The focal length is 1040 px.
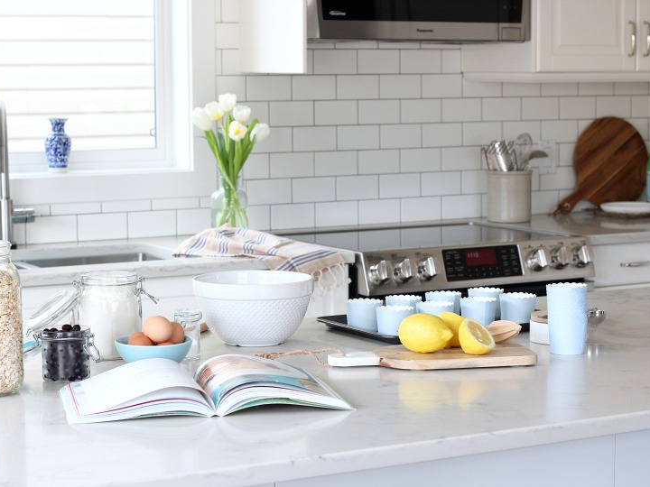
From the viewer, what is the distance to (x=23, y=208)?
12.1ft

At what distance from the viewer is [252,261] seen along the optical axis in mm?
3333

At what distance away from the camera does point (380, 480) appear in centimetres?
143

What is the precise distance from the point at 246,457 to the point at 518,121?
137 inches

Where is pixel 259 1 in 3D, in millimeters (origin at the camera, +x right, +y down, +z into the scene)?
(-239, -884, 3798)

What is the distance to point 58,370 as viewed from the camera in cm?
175

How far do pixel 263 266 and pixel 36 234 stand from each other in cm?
93

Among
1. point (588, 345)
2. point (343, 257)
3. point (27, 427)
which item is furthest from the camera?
point (343, 257)

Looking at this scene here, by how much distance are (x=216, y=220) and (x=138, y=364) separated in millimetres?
2156

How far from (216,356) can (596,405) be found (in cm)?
64

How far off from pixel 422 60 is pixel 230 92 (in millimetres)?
868

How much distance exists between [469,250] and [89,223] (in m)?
1.38

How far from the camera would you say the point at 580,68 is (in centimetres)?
414

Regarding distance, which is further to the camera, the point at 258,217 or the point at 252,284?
the point at 258,217

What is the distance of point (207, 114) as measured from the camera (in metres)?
3.66

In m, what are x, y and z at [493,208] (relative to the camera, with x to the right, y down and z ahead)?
(0.71, -0.15, 4.38)

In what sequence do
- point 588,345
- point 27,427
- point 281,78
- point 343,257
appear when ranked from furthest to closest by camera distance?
point 281,78, point 343,257, point 588,345, point 27,427

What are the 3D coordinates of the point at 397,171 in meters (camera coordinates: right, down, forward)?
(0.30, -0.30, 4.36)

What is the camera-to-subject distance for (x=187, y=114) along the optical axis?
3967 mm

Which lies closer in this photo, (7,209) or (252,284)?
(252,284)

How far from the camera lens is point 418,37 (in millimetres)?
3866

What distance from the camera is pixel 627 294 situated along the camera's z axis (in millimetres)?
2624
